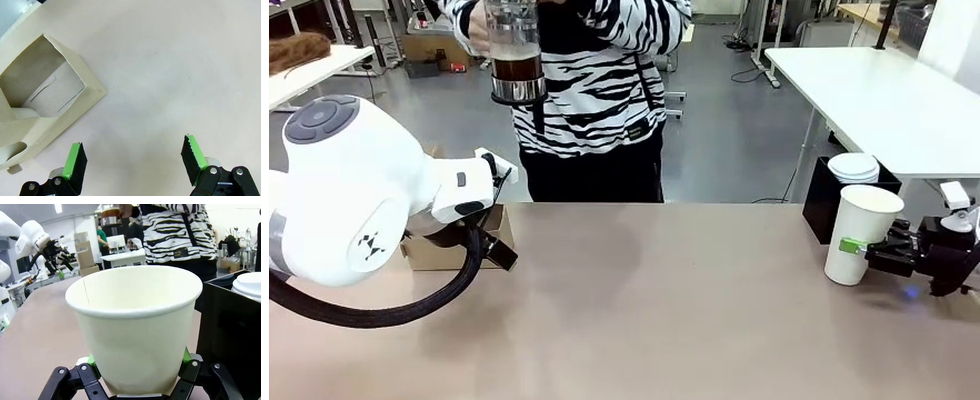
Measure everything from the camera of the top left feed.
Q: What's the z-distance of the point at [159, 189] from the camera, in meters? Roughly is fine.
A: about 0.23 m
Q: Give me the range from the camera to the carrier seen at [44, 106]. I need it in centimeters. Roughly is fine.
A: about 25 cm
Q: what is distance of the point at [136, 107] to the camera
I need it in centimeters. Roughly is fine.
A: about 24 cm
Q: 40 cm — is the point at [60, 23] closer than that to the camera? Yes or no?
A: yes
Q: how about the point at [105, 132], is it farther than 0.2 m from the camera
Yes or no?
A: yes
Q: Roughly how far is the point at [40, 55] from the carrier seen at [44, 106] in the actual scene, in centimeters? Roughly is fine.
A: about 9 cm
